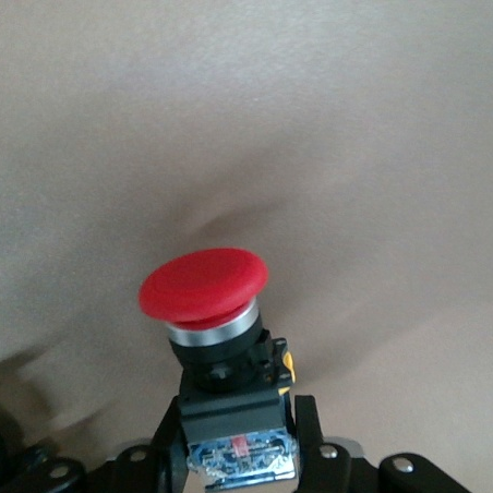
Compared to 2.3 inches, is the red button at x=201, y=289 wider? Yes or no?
no

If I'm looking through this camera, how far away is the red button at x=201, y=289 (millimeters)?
That's 124 millimeters.

